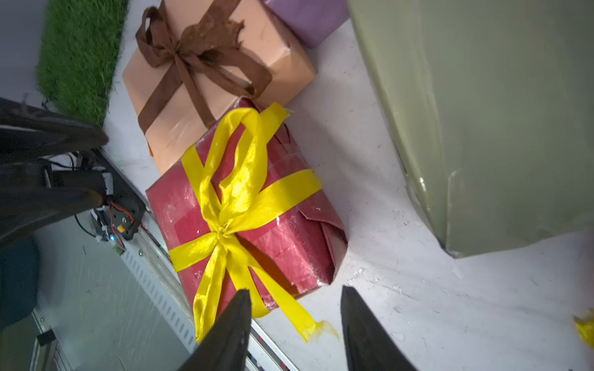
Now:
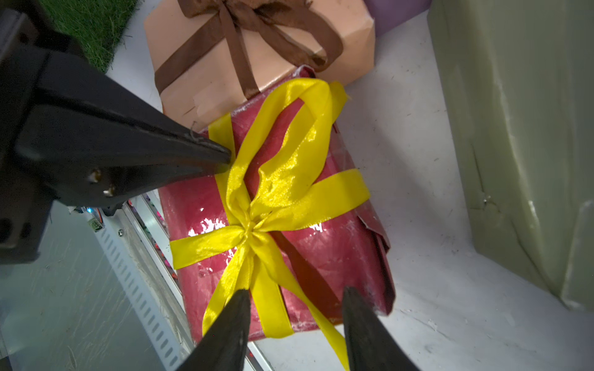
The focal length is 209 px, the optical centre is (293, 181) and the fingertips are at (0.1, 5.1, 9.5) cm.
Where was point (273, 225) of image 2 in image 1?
[236, 227]
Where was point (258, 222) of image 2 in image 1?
[225, 226]
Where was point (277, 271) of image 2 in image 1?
[245, 264]
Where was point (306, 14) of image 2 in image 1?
[236, 55]
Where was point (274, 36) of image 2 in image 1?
[216, 76]
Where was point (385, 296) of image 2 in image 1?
[327, 270]
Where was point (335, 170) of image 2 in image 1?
[279, 176]
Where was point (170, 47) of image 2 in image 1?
[146, 93]
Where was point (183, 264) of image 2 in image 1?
[181, 267]
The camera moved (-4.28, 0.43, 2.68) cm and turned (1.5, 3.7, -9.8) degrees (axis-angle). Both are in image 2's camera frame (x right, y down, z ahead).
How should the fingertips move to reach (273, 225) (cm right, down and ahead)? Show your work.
Match in image 1: (236, 227)
Lens distortion: small
Corrected for the turn = (236, 227) rotated by (-1.5, -3.7, 9.8) degrees = (213, 222)
Parallax in x = 213 - 273 = -60 px
Pixels from centre = 213 - 293 = -80 px
Depth = (focal length * move right - pixels from centre * move ahead) / parallax = (209 * (-4.28) - (-80) * 2.68) / (-60) = (-894.52 - (-214.4)) / (-60) = -680.12 / (-60) = 11.3 cm
Right of the camera ≈ -1.1 cm
Down from the camera ≈ 2.2 cm
From the fingertips = (right, down, depth) - fingertips = (-1.1, 2.2, 11.3) - (0.1, 5.1, 9.5) = (-1.2, -2.9, 1.8) cm
Would the fingertips close on that exact spot? no
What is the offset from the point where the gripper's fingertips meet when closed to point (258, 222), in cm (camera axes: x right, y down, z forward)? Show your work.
Match in image 1: (225, 226)
Lens distortion: small
Corrected for the turn = (225, 226) rotated by (-1.5, -3.7, 9.8) degrees = (202, 219)
Parallax in x = 202 - 258 = -56 px
Pixels from centre = 202 - 293 = -91 px
Depth = (focal length * move right - pixels from centre * move ahead) / parallax = (209 * (-4.28) - (-91) * 2.68) / (-56) = (-894.52 - (-243.88)) / (-56) = -650.64 / (-56) = 11.6 cm
Right of the camera ≈ -1.9 cm
Down from the camera ≈ 2.1 cm
From the fingertips = (right, down, depth) - fingertips = (-1.9, 2.1, 11.6) - (0.1, 5.1, 9.5) = (-2.0, -3.0, 2.1) cm
Would the fingertips close on that exact spot? no
